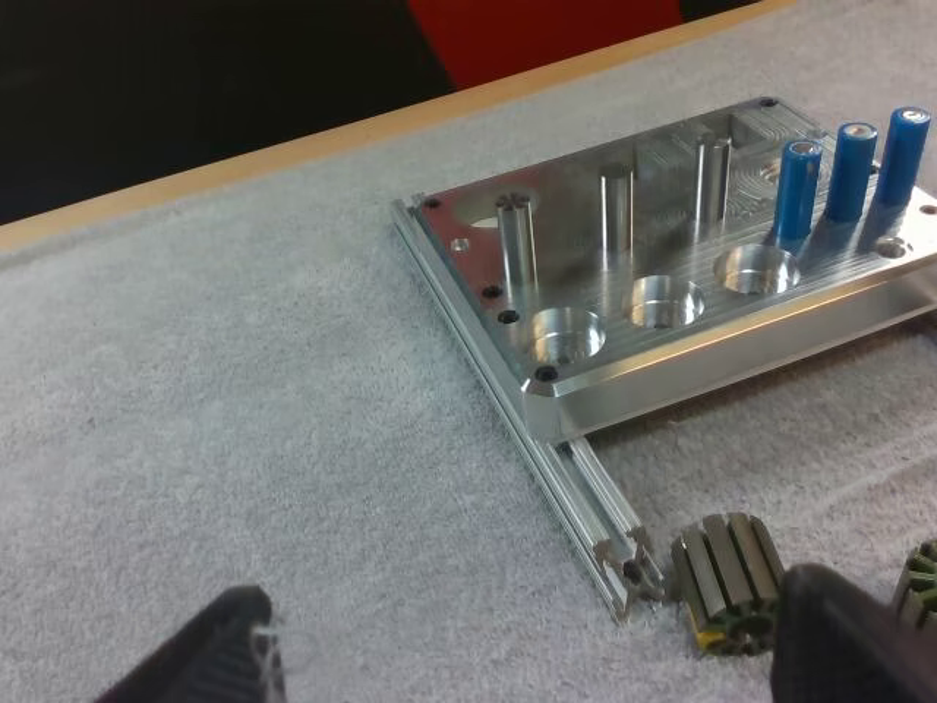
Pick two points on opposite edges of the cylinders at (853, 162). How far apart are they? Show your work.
Physical size ≈ 4.9 cm
Edges: (843, 223), (861, 123)
Size in pixels = √((861 - 843)² + (223 - 123)²) = 102 px
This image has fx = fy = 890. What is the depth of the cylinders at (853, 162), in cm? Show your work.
Distance from the camera = focal length × physical size / size in pixels = 890 × 4.9 / 102 = 42.8 cm
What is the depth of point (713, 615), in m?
0.329
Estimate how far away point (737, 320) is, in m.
0.412
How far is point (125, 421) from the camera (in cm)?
48.8
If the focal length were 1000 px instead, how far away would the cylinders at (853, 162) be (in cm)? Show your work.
Distance from the camera = focal length × physical size / size in pixels = 1000 × 4.9 / 102 = 48.0 cm
